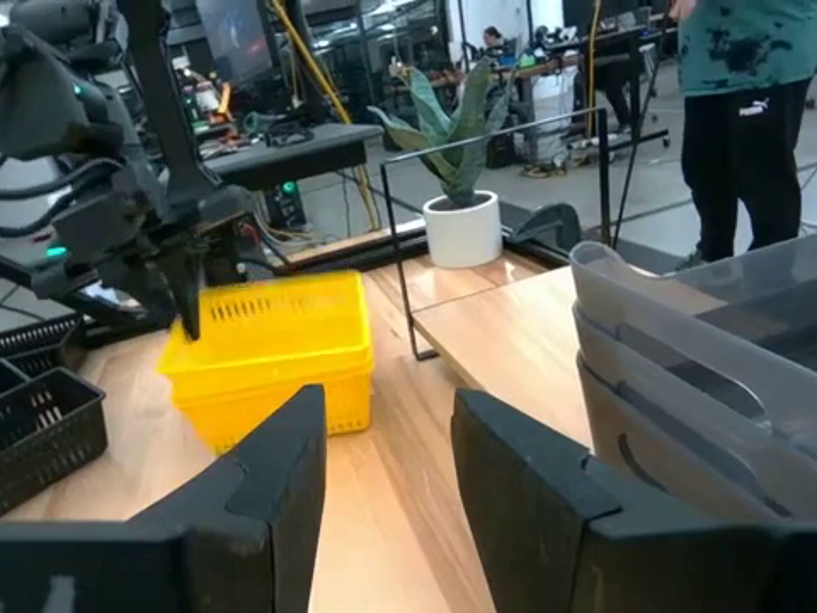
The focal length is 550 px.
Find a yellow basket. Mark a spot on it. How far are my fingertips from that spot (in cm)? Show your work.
Where the fingertips would meet: at (398, 402), depth ≈ 10.9 cm
Yellow basket: at (285, 326), depth ≈ 49.8 cm
Forward = object depth - fingertip depth = 49.8 - 10.9 = 38.9 cm
Right of the fingertips ≈ -6.4 cm
Down from the fingertips ≈ -0.2 cm
Distance = √(forward² + right² + down²) = √(38.9² + (-6.4)² + (-0.2)²) = 39.4 cm
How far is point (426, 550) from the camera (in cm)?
30.0
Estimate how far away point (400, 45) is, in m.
4.04
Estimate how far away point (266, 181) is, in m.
1.06
